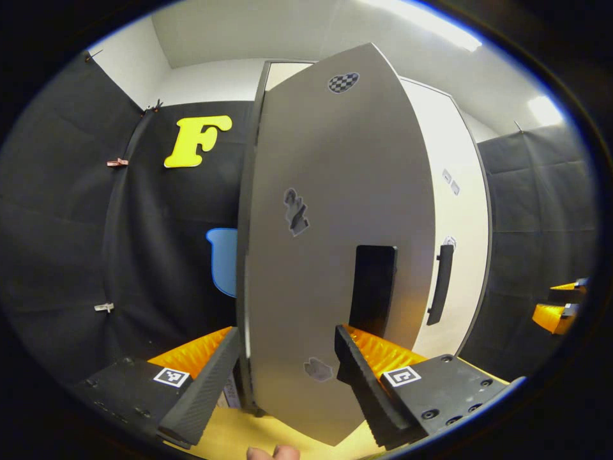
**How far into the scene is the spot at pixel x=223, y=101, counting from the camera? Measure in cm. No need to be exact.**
It's about 77 centimeters away.

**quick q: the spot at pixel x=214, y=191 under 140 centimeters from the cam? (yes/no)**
Yes

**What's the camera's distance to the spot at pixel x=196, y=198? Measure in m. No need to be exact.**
0.73 meters from the camera.

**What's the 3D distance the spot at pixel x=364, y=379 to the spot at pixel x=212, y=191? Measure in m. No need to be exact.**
Best guess: 0.83 meters.

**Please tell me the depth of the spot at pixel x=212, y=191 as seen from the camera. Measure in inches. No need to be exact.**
29 inches from the camera.

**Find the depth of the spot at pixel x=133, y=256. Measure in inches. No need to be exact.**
25 inches, roughly.

